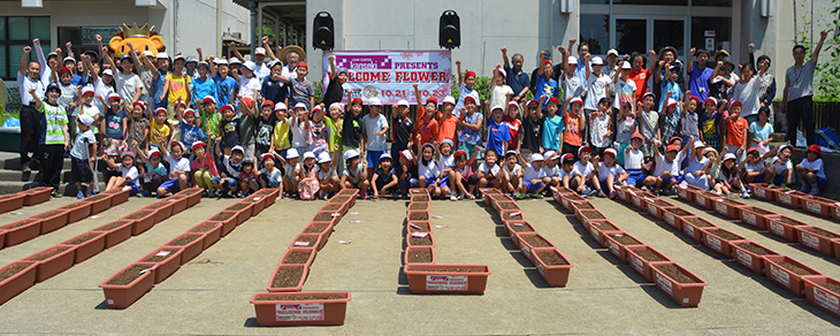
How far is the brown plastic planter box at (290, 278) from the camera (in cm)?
596.1
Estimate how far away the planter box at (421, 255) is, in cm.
696.5
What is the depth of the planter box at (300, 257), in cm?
696.9
